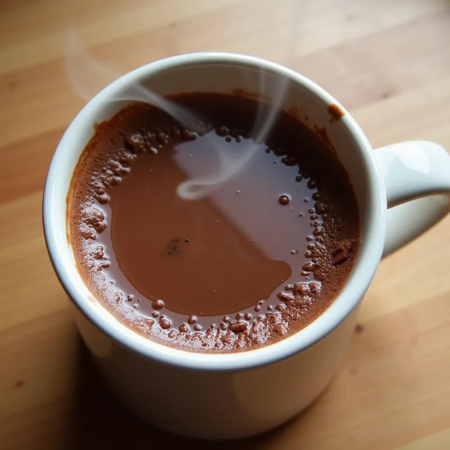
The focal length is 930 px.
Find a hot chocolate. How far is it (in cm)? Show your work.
Pixel: (211, 223)
Edges: (69, 196), (355, 250)
Size in the image = sqrt((355 - 69)^2 + (250 - 196)^2) = 291 px
True size ≈ 7.7 cm
Distance from the camera = focal length * true size / size in the image = 930 * 7.7 / 291 = 24.6 cm
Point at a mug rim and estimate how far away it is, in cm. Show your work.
Pixel: (259, 352)
Edges: (45, 192), (377, 265)
Size in the image = sqrt((377 - 45)^2 + (265 - 192)^2) = 340 px
True size ≈ 8.0 cm
Distance from the camera = focal length * true size / size in the image = 930 * 8.0 / 340 = 21.9 cm
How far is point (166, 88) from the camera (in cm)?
25.6
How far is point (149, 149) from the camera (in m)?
0.263
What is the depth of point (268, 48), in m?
0.310
